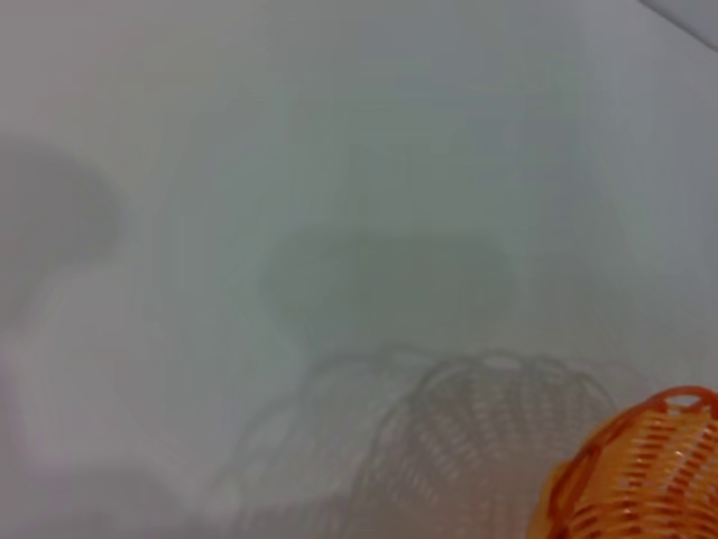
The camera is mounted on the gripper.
Q1. closer one? the surface at (45, 58) / the surface at (357, 304)
[A] the surface at (357, 304)
[B] the surface at (45, 58)
A1. B

Q2. Depth check: which is nearer the camera, the surface at (560, 164) or the surface at (319, 116)?
[A] the surface at (319, 116)
[B] the surface at (560, 164)
A2. A

Q3. what is distance of the surface at (452, 28) to the camera
[A] 139 millimeters
[B] 302 millimeters
A3. B

Q4. Guess how far the surface at (674, 285) is from the lens.
[A] 52 millimeters
[B] 193 millimeters
[C] 372 millimeters
[D] 100 millimeters
A4. C

Q5. Give an estimate of the distance between the surface at (674, 285) and the surface at (357, 304).
[A] 220 millimeters
[B] 64 millimeters
[C] 119 millimeters
A5. A

